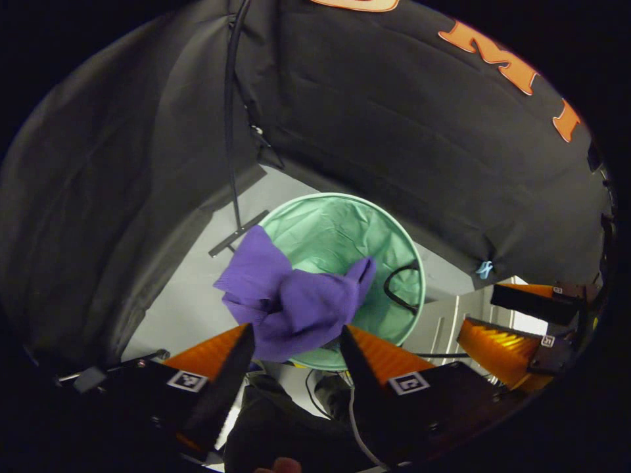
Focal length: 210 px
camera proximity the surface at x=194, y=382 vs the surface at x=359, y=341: the surface at x=194, y=382
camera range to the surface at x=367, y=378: 0.08 m
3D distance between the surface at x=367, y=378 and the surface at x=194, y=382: 0.08 m
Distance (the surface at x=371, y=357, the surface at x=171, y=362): 0.11 m
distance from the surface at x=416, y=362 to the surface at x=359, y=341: 0.04 m
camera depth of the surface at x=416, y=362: 0.08 m
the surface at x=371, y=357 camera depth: 0.10 m
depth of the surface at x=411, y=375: 0.07 m
